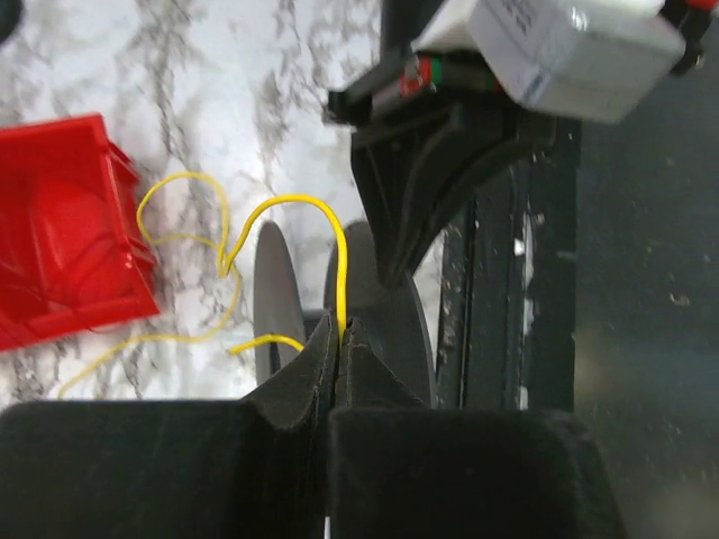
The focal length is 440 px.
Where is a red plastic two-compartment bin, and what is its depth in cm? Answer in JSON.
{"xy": [75, 258], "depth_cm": 43.1}
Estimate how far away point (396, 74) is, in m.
0.166
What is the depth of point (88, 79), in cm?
45.8
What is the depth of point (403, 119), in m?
0.181
